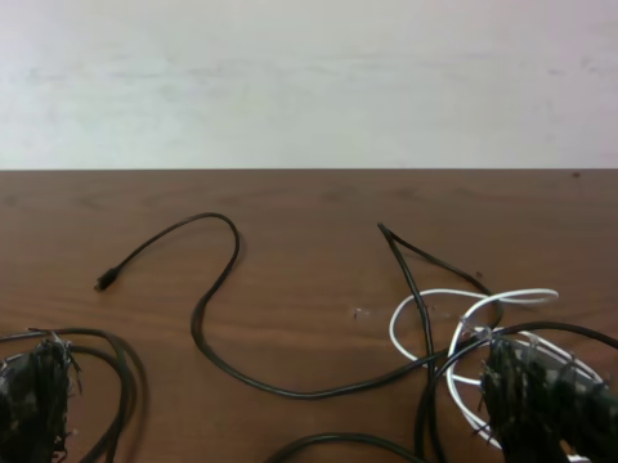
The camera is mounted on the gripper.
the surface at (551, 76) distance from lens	54.2 cm
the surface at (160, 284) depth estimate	38.3 cm
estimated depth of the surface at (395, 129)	57.5 cm
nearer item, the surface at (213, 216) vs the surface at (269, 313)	the surface at (269, 313)
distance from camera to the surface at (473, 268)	41.2 cm
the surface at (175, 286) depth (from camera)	38.1 cm
